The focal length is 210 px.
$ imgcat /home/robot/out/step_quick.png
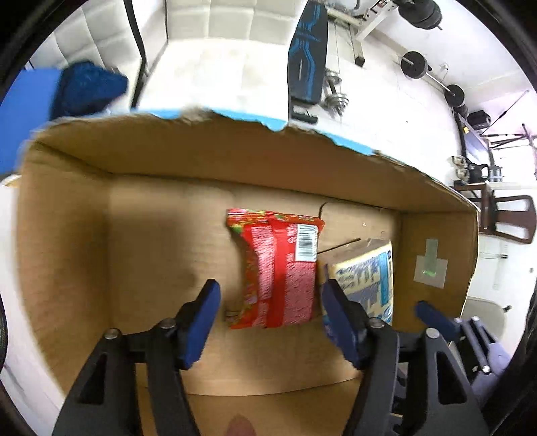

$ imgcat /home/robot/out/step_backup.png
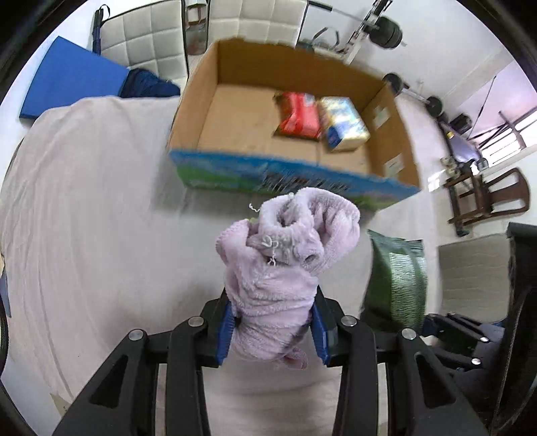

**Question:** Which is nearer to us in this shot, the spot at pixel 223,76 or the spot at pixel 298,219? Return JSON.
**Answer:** {"value": "spot at pixel 298,219"}

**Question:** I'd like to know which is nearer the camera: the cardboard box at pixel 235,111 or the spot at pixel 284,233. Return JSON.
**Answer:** {"value": "spot at pixel 284,233"}

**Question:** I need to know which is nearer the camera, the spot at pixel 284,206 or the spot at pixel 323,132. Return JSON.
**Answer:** {"value": "spot at pixel 284,206"}

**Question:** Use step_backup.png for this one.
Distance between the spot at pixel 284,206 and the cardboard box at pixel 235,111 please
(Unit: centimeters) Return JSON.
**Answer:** {"value_cm": 29}

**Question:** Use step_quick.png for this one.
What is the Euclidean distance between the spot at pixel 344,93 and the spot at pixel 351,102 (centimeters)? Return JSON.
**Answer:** {"value_cm": 6}

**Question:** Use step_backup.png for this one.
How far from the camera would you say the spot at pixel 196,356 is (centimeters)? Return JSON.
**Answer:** {"value_cm": 6}

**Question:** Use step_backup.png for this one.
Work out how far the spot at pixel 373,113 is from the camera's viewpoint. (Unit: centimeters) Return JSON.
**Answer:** {"value_cm": 33}

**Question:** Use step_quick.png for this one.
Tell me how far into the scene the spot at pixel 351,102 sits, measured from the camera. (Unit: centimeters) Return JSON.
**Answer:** {"value_cm": 90}

